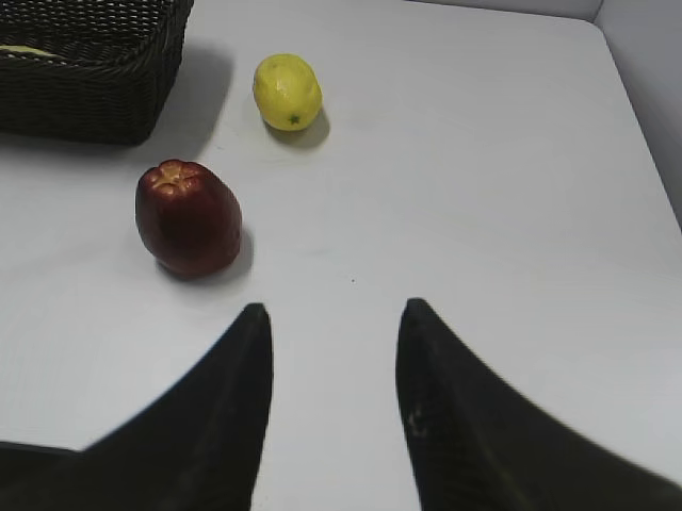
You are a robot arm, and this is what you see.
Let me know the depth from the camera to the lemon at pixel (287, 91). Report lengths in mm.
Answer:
~413 millimeters
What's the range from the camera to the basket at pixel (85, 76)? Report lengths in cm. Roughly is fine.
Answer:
~37 centimeters
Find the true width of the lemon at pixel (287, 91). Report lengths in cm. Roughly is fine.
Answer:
~5 centimeters
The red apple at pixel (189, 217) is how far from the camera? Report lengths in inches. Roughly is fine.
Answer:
~13 inches
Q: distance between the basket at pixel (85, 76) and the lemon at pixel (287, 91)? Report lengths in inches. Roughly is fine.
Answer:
~6 inches
